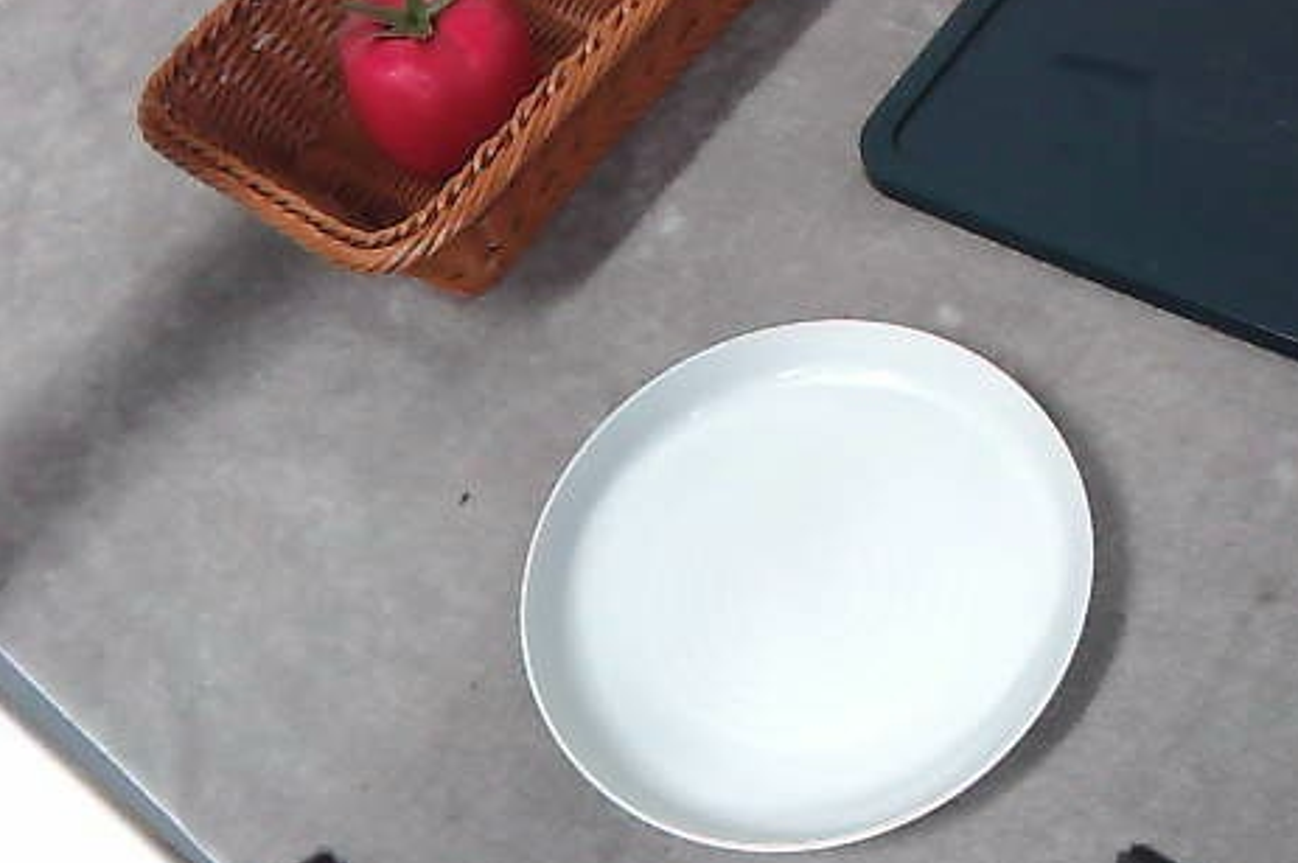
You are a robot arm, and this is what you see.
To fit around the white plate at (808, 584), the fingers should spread 18.6 cm.
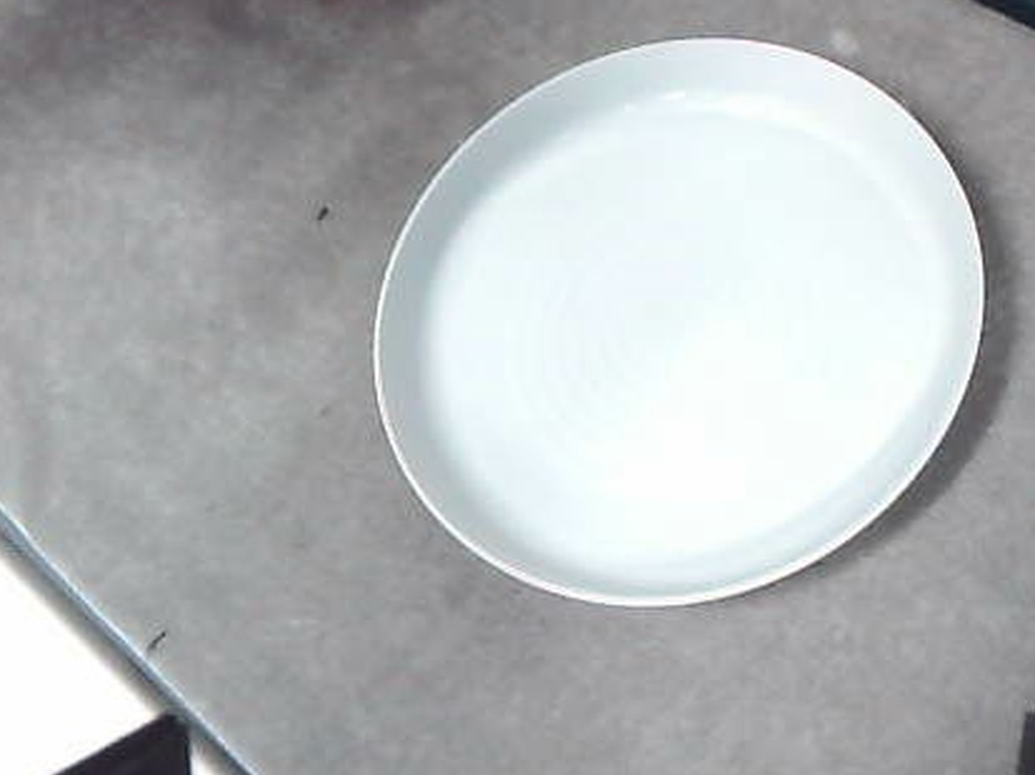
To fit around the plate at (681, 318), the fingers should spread 18.5 cm.
